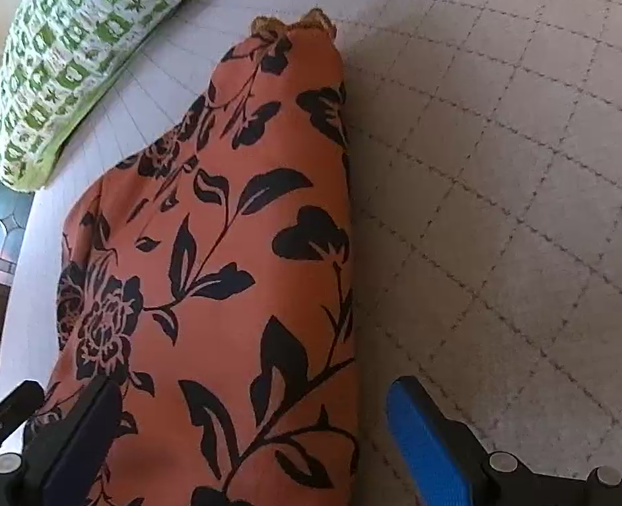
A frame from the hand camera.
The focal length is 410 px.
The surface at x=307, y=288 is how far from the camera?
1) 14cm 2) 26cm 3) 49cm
1)
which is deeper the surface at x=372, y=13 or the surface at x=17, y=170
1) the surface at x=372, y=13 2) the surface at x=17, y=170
2)
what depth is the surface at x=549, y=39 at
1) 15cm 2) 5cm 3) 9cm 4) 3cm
1)
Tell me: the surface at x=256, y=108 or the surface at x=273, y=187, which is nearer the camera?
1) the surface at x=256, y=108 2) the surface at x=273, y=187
2)
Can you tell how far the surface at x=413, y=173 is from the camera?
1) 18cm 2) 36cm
1)
